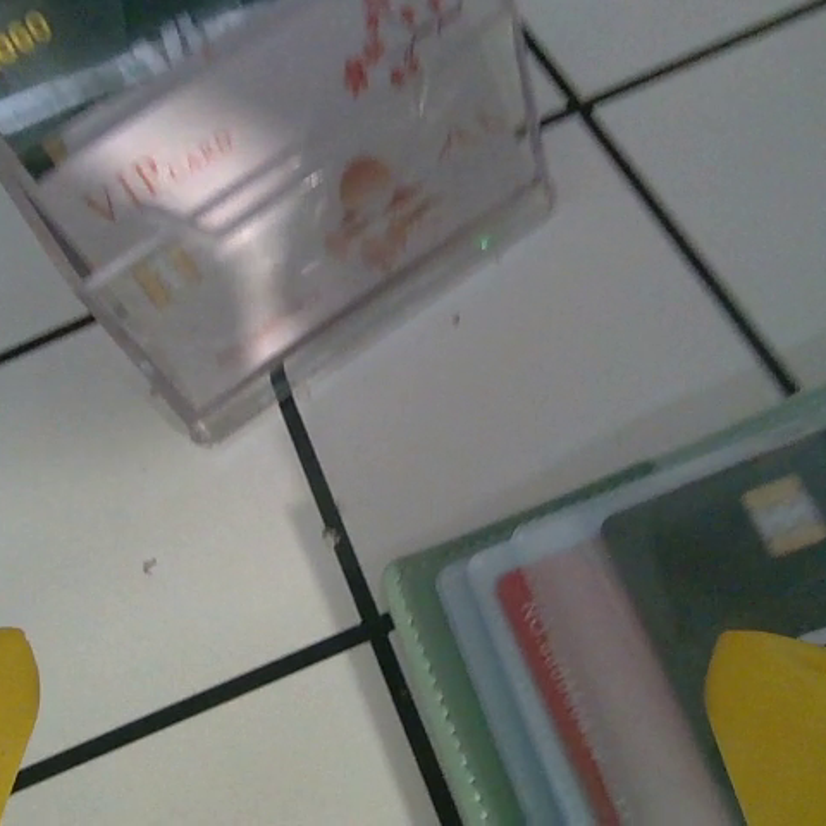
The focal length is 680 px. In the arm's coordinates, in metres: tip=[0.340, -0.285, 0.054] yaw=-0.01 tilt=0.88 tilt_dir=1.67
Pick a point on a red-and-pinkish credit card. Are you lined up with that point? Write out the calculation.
Red-and-pinkish credit card: at (587, 671)
Spot straight below the gripper: (395, 679)
Gap right in the picture ≈ 0.034 m
Gap up in the picture ≈ 0.000 m
Picture right, in the arm's axes = (cos(yaw), sin(yaw)) = (cos(-0.01), sin(-0.01)) = (1.000, -0.010)
Picture up, in the arm's axes = (-sin(yaw), cos(yaw)) = (0.010, 1.000)
Move = gap right · picture right + gap up · picture up = 0.034 · (1.000, -0.010) + 0.000 · (0.010, 1.000) = (0.034, 0.000) m
Target = tip + move = (0.340, -0.285) + (0.034, 0.000) = (0.374, -0.285) m
Distance to move = √(0.034² + 0.000²) = 0.034 m
Lined up (within 0.02 m)? 0.034 ≥ 0.02, so no
